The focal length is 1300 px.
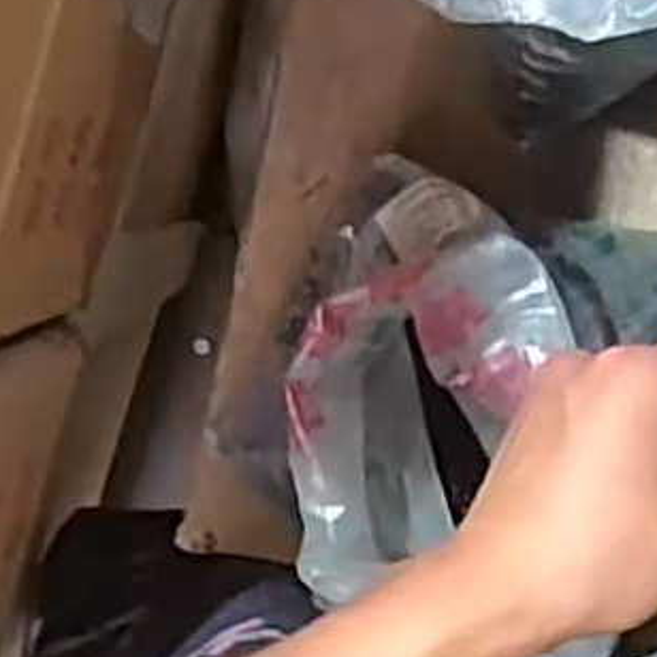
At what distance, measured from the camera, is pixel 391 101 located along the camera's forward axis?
79.0 cm

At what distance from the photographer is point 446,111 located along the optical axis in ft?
2.576

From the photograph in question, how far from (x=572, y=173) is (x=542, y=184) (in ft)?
0.063

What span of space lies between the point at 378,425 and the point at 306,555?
83 mm

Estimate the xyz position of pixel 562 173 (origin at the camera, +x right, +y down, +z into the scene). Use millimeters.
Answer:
(141, -93, 770)

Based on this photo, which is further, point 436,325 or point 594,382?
point 436,325

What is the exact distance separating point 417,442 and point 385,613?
0.346 m

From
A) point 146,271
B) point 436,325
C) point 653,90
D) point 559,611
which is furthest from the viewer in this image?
point 146,271

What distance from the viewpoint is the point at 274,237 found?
80.0cm

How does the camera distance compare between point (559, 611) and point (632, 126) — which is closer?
point (559, 611)

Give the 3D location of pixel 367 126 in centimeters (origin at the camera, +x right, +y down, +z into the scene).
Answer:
(2.4, -12.4, 79.3)

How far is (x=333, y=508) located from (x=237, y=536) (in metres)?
0.144

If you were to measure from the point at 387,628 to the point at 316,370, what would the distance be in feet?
0.920

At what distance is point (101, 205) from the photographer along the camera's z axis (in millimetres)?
686

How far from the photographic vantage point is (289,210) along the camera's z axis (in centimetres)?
79.7

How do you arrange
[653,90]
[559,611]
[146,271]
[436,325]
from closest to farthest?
[559,611], [436,325], [653,90], [146,271]

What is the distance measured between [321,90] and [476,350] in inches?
9.47

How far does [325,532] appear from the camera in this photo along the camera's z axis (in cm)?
66.8

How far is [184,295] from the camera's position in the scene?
1285 mm

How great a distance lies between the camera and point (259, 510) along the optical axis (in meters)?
0.800

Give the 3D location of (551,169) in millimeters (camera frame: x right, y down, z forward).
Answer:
(134, -96, 770)

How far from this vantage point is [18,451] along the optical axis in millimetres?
603
